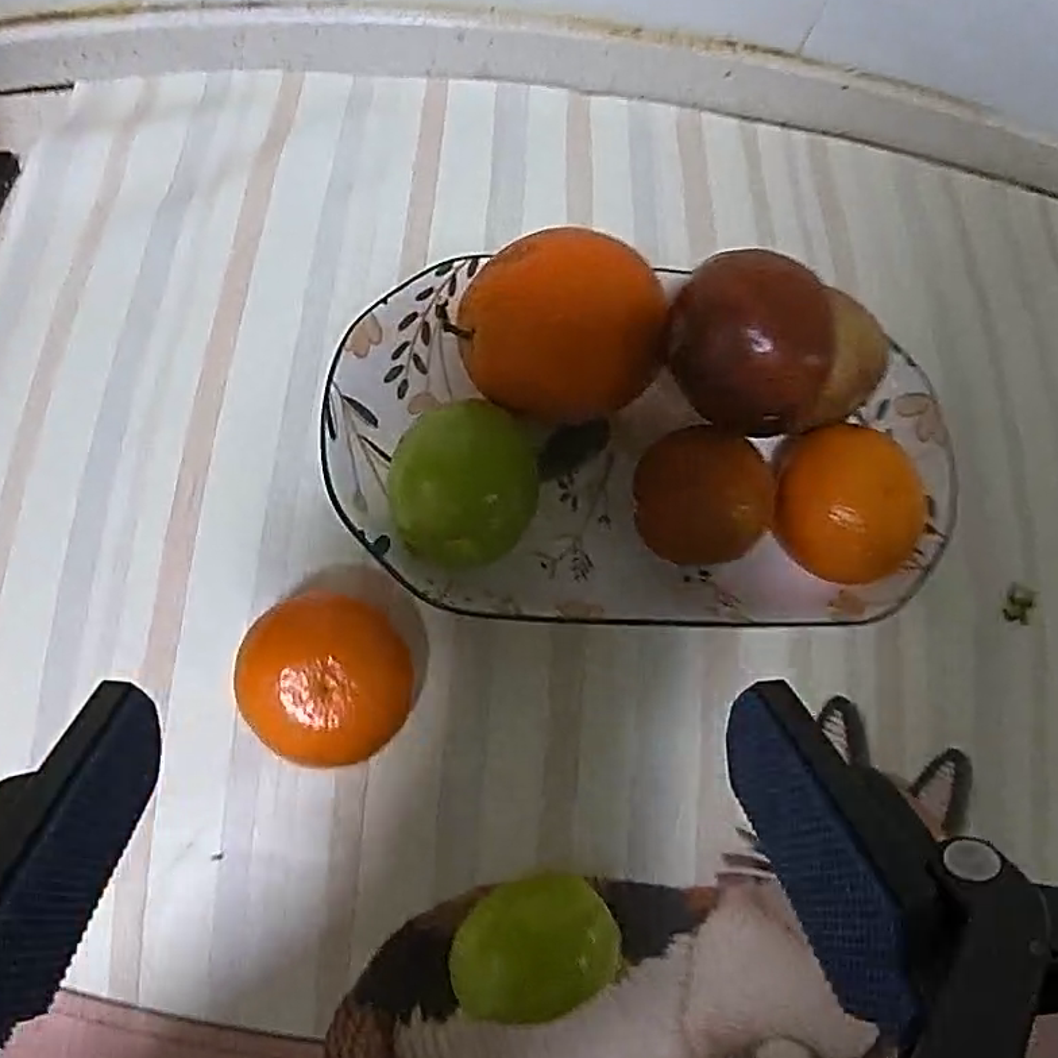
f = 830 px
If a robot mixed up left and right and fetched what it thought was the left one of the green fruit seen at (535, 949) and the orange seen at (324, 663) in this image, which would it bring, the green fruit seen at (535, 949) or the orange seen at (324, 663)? the green fruit
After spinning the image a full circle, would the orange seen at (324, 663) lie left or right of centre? left
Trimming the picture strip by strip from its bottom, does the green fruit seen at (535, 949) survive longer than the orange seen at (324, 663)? no
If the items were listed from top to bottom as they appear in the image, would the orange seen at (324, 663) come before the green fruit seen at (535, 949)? yes
